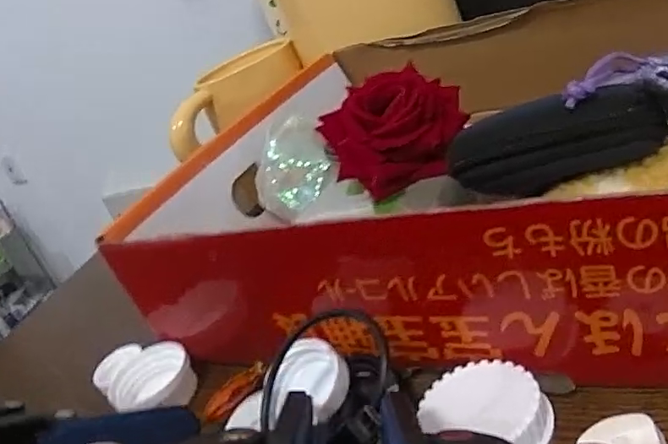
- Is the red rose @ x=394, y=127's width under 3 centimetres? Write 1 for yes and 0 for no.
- 0
